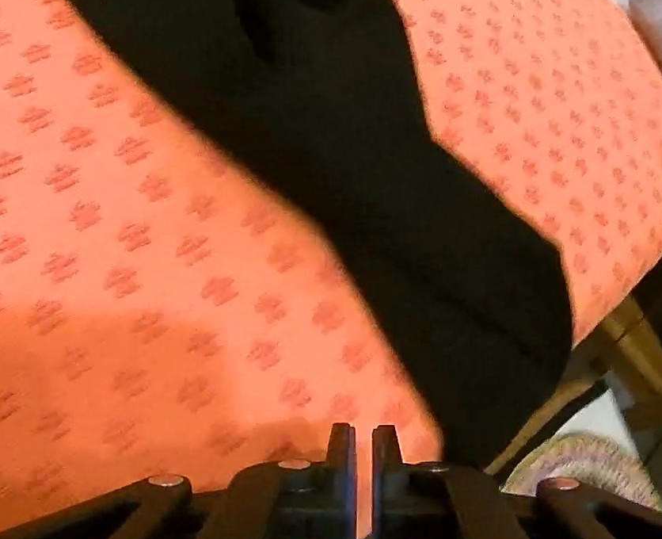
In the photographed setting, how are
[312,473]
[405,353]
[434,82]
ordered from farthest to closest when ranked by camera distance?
[434,82] → [405,353] → [312,473]

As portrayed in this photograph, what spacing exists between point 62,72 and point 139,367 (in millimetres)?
122

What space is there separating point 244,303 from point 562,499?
0.150 meters

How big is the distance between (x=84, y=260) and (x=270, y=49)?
0.385ft

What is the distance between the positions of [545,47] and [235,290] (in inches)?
11.22

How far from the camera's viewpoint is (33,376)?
171 millimetres

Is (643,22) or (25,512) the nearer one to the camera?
(25,512)

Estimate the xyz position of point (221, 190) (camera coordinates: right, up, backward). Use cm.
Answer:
(-4.2, 3.0, -22.4)

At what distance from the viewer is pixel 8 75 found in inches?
7.86

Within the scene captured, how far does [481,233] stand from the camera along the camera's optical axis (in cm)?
25.9

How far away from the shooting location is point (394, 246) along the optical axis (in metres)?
0.237

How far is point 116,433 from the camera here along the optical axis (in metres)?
0.176

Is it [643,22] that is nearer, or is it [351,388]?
[351,388]

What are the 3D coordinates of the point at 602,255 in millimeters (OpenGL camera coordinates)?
(154, 9, -311)

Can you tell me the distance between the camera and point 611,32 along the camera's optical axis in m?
0.427

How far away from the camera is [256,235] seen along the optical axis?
22.4 centimetres

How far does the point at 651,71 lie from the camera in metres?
0.433

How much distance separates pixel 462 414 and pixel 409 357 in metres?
0.034

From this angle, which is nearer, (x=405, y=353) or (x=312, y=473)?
(x=312, y=473)

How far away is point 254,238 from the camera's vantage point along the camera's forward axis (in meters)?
0.223

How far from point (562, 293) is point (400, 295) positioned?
3.47 inches

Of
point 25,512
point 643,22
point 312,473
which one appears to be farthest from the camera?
point 643,22

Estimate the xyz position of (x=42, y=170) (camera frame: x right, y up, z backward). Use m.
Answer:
(-0.105, 0.037, -0.195)
